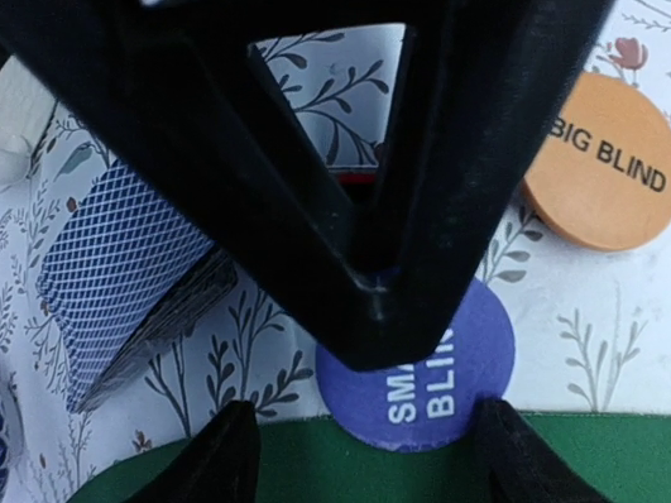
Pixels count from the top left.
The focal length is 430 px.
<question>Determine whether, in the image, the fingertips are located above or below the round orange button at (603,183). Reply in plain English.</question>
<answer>In the image, the fingertips are below the round orange button at (603,183).</answer>
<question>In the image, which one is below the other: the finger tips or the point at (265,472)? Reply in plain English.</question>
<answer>In the image, the point at (265,472) is below the finger tips.</answer>
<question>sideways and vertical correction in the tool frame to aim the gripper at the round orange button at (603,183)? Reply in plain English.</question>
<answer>To line the gripper up with the round orange button at (603,183) in its own frame, it should move 5.8 centimeters right and 5.1 centimeters up.</answer>
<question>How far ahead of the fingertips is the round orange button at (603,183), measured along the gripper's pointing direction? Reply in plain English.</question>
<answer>Along the tool axis, the round orange button at (603,183) sits beyond the tool tip by 2.5 centimeters.</answer>
